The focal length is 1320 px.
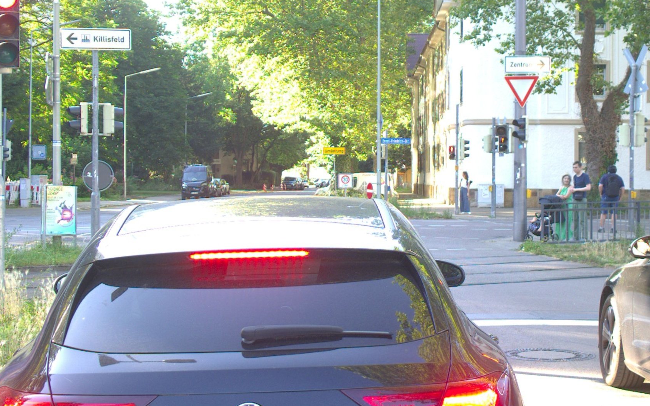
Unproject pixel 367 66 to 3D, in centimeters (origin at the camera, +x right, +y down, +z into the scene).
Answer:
(213, -687, 6687)

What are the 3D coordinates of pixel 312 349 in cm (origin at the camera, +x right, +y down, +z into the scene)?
(-4, 41, 374)

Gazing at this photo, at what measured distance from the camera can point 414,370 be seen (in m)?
3.76

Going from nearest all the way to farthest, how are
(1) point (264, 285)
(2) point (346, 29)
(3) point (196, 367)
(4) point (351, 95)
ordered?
1. (3) point (196, 367)
2. (1) point (264, 285)
3. (2) point (346, 29)
4. (4) point (351, 95)

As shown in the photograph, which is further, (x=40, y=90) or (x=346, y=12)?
(x=40, y=90)

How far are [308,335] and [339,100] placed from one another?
59.9m

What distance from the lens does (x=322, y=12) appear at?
62.9 m

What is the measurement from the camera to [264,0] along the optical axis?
209 ft

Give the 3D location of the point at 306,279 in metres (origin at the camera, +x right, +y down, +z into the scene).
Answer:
(-0.06, 0.23, 4.06)

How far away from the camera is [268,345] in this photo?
3.84 m

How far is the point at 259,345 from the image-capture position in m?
3.76

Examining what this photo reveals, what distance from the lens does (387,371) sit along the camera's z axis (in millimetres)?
3761

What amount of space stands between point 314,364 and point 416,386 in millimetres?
314

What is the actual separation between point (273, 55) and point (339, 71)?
5073 mm

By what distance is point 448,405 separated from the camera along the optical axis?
3.71m

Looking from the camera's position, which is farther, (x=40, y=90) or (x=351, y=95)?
(x=351, y=95)

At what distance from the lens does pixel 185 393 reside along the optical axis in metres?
3.63

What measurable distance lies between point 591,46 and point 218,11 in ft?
80.8

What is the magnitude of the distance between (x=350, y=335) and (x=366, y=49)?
58.3 meters

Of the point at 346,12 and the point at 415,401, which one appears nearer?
the point at 415,401

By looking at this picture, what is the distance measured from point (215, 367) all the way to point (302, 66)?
7493cm

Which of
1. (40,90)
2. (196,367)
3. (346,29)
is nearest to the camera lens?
(196,367)

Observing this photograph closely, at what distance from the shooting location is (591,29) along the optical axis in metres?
47.7
